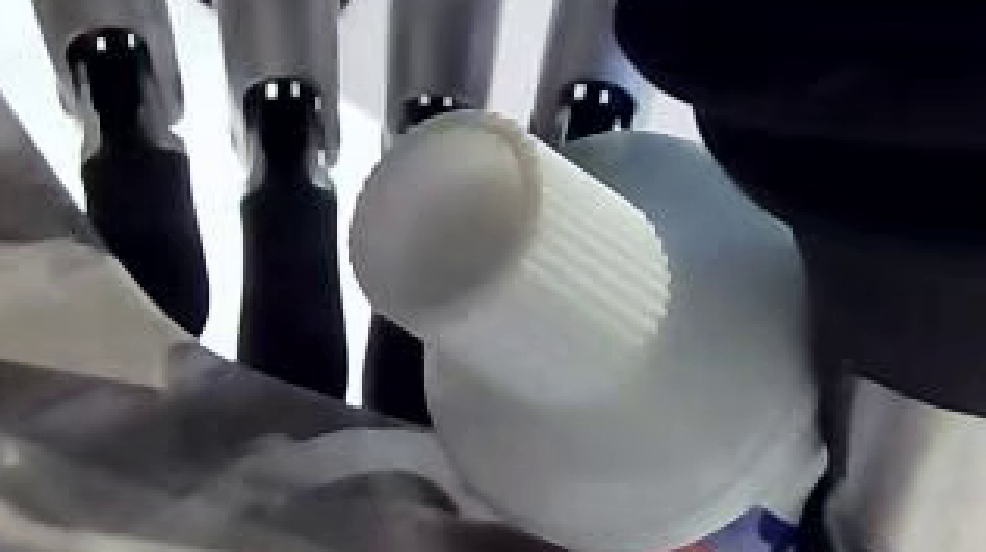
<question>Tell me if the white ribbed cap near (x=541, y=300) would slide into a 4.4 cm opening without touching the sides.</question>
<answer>yes</answer>
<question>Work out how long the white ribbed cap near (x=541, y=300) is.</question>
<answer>about 3.4 cm</answer>
